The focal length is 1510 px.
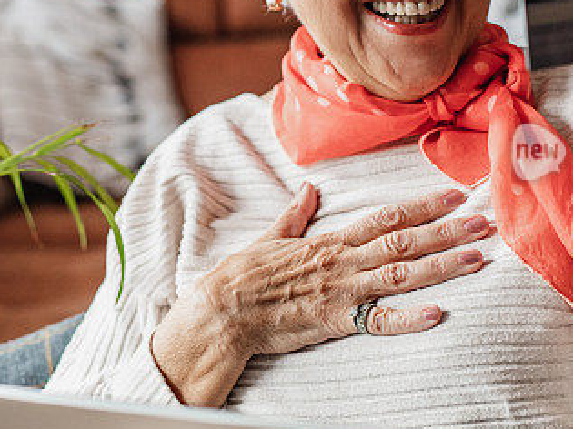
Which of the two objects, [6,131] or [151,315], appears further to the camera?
[6,131]

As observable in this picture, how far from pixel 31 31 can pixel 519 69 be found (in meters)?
2.13

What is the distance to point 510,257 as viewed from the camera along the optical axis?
125cm

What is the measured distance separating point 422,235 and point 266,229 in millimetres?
176

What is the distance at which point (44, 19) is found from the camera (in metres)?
3.32

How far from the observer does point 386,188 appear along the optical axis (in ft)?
4.48

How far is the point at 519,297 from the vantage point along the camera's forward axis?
123 centimetres

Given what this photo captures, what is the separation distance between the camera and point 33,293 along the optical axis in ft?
8.91

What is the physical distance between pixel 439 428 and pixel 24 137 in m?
2.05

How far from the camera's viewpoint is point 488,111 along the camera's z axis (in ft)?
4.36

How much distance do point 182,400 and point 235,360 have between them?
0.06m

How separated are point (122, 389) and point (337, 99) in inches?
12.9

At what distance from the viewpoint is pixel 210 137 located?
148cm

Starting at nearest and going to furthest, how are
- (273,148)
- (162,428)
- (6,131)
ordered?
(162,428), (273,148), (6,131)

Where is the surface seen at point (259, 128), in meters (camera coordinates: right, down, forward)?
(-0.03, -0.08, 1.48)

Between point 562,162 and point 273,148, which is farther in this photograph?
point 273,148

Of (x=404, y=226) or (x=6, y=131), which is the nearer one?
(x=404, y=226)

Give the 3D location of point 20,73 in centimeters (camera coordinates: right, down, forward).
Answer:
(-57, -30, 322)

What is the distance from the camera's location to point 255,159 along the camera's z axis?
144 centimetres

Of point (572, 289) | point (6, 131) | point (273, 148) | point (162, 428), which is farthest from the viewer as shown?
point (6, 131)

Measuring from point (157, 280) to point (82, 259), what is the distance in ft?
5.01

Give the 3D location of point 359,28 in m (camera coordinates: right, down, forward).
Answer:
(0.07, -0.17, 1.36)

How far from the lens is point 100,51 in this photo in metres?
3.35
